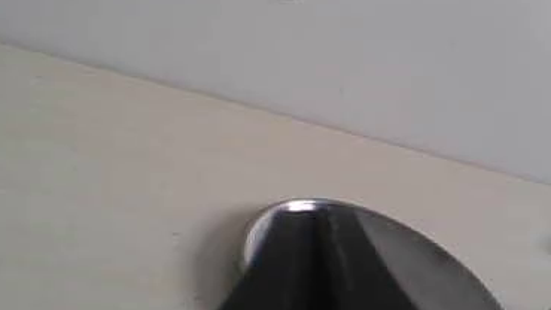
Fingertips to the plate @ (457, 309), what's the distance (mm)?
~448 mm
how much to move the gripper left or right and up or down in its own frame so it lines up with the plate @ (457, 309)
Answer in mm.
103 mm right, 278 mm down
